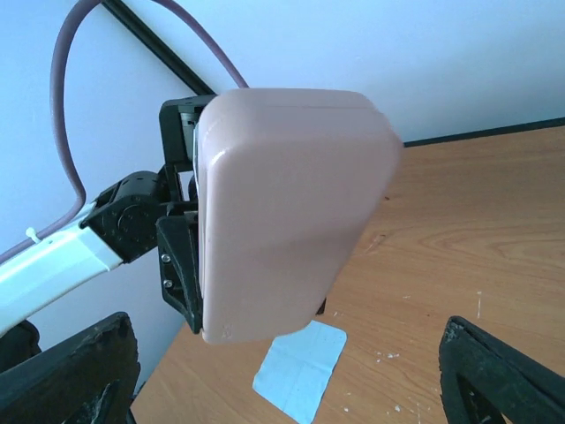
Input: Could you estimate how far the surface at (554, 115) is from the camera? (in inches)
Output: 19.0 inches
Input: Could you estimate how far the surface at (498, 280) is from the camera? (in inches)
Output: 15.4 inches
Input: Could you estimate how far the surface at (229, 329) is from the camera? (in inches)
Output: 7.8 inches
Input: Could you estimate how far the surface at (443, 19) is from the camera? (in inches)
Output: 17.9 inches
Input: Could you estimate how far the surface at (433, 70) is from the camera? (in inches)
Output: 20.6 inches
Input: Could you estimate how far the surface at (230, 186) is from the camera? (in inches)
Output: 4.5 inches
